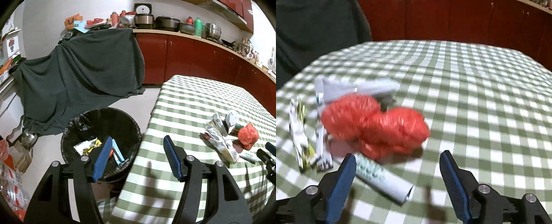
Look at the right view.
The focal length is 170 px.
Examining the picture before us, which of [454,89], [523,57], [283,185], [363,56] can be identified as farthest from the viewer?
[523,57]

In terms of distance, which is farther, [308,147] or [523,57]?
[523,57]

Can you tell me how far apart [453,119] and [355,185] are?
0.13 metres

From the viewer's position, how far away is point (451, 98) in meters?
0.23

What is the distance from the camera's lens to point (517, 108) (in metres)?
0.22

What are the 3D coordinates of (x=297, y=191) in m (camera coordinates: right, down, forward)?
(-0.110, 0.077, 0.122)

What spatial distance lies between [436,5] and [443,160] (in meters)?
1.26

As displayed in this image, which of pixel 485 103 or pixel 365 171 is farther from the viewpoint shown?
pixel 485 103

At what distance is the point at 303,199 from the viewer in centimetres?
5.9

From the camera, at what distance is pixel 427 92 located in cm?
23.7

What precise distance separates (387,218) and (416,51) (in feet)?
1.19

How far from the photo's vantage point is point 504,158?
0.529ft

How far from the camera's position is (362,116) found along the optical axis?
13.6cm

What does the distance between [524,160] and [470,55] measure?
0.978 feet

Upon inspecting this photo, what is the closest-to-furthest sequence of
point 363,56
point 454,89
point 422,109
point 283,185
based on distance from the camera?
1. point 283,185
2. point 422,109
3. point 454,89
4. point 363,56

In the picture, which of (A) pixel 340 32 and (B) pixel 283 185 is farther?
(A) pixel 340 32

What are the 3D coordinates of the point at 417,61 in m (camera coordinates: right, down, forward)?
(0.009, -0.101, 0.329)

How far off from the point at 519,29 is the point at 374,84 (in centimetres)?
160.4

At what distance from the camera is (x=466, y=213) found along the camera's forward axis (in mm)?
66

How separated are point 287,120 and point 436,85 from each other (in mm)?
223

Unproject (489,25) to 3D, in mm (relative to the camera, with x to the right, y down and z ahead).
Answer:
(637, -705, 1179)

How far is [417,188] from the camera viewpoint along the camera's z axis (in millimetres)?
138

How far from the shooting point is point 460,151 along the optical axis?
0.554ft
